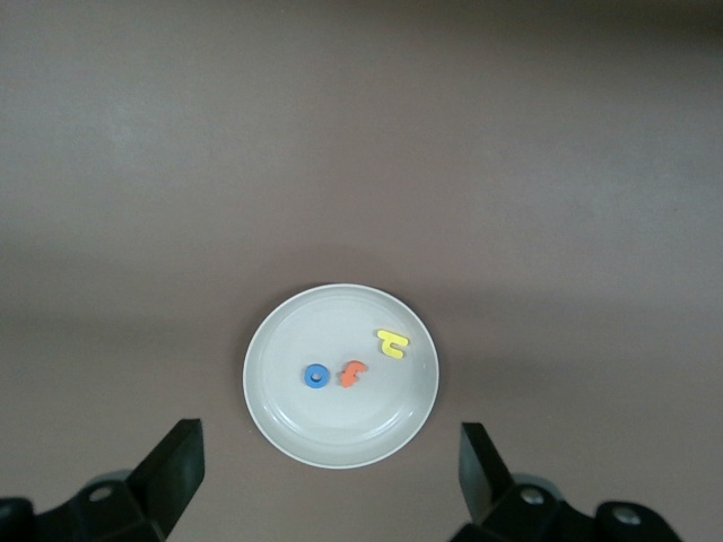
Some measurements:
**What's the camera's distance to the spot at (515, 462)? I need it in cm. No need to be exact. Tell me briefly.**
That's 50 cm.

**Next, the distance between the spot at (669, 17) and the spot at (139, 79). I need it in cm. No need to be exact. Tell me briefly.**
That's roughly 52 cm.

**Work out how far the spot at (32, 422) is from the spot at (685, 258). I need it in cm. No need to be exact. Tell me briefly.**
They're about 72 cm apart.

